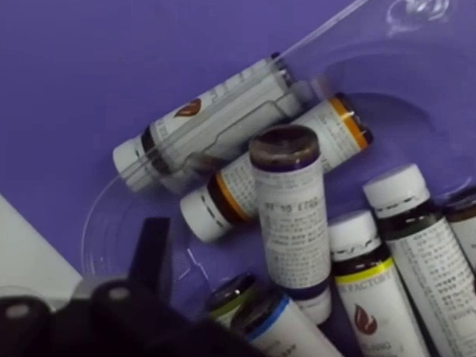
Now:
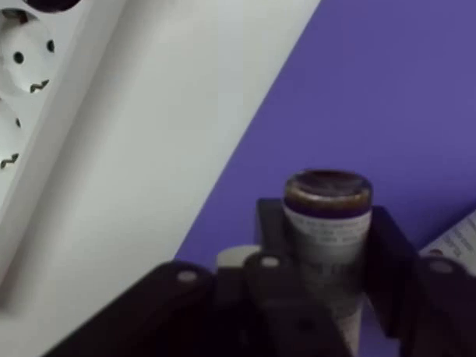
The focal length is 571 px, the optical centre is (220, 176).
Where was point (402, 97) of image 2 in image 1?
out of view
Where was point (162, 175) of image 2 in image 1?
out of view
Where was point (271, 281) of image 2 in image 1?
on the gripper
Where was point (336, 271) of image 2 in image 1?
moved
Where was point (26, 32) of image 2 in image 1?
out of view
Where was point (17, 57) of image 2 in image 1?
out of view
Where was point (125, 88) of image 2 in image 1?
out of view
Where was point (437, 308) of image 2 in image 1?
on the gripper
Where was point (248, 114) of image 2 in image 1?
out of view
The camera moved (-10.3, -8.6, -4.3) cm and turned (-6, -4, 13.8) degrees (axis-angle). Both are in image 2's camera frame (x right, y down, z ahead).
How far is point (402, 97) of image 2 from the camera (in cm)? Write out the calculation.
In image 1: out of view, so can't triangulate
Estimated depth ≈ 26.9 cm
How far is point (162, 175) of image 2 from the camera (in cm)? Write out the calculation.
In image 1: out of view, so can't triangulate
Estimated depth ≈ 30.3 cm
